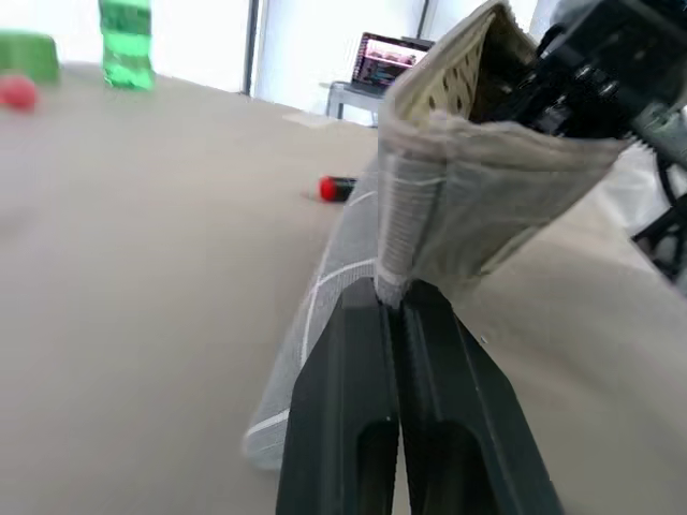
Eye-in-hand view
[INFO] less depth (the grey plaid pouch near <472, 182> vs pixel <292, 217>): The grey plaid pouch near <472, 182>
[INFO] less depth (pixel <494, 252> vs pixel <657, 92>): Pixel <494, 252>
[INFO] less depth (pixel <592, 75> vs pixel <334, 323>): Pixel <334, 323>
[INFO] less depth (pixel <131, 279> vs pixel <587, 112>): Pixel <587, 112>
